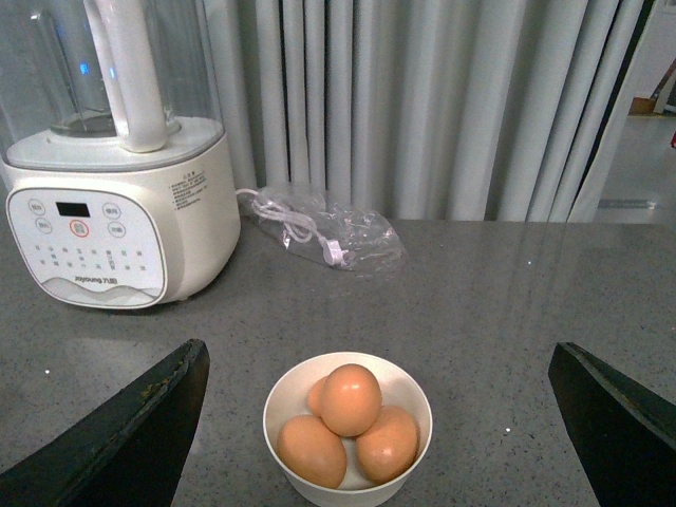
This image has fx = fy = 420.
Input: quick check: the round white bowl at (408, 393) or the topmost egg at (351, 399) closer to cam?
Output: topmost egg
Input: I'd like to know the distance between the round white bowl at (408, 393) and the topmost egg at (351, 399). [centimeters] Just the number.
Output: 6.6
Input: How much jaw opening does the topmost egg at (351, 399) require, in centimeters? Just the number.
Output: 4.0
